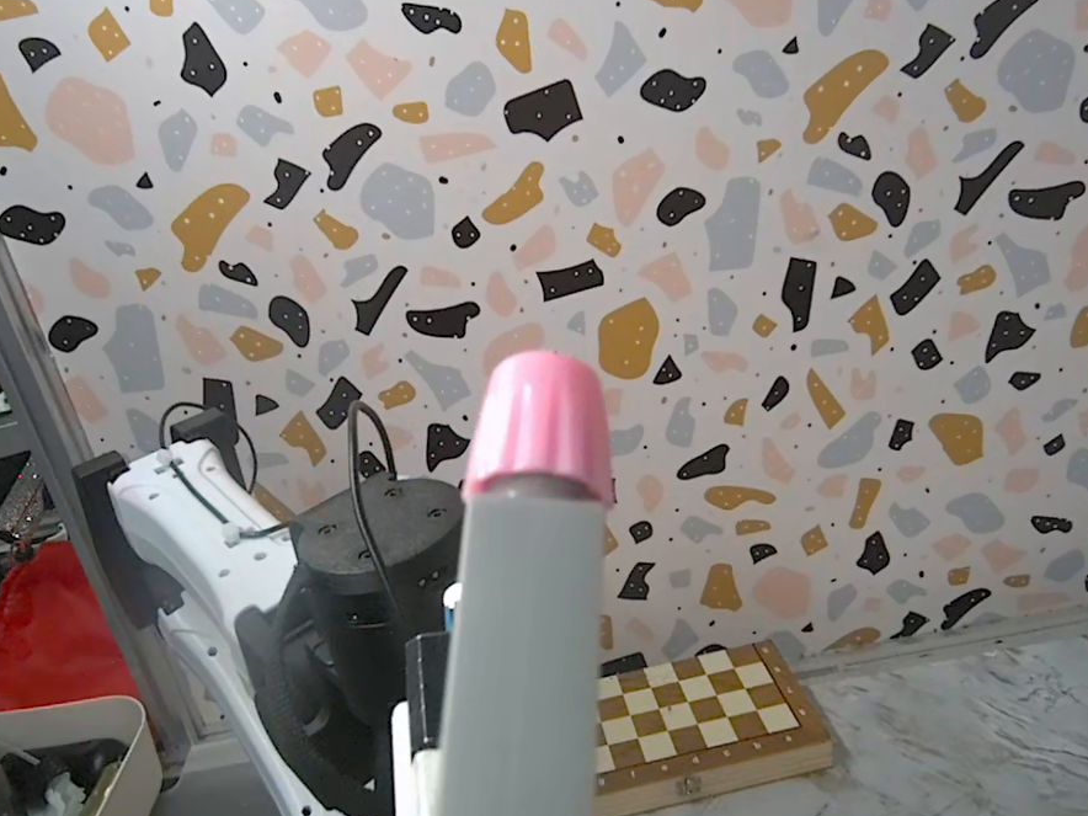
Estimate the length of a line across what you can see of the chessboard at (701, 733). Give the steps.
Actual size: about 11.6 cm
Endpoints: (684, 660), (716, 793)
Size in pixels = sqrt((716 - 684)^2 + (793 - 660)^2) = 137 px
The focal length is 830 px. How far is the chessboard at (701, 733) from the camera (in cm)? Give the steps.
Distance = focal length * actual size / size in pixels = 830 * 11.6 / 137 = 70.3 cm
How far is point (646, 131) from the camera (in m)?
0.643
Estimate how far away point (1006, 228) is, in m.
0.684
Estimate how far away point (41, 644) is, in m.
0.814
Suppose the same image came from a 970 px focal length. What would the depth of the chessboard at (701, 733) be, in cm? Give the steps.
Distance = focal length * actual size / size in pixels = 970 * 11.6 / 137 = 82.1 cm
